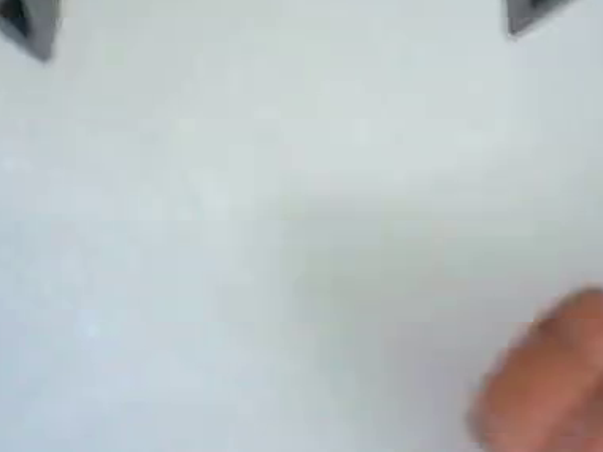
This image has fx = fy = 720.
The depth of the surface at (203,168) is 15.6 centimetres.
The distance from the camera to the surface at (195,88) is 14.3 centimetres.
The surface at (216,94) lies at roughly 14.5 centimetres from the camera.
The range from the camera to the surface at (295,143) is 15.4 centimetres.
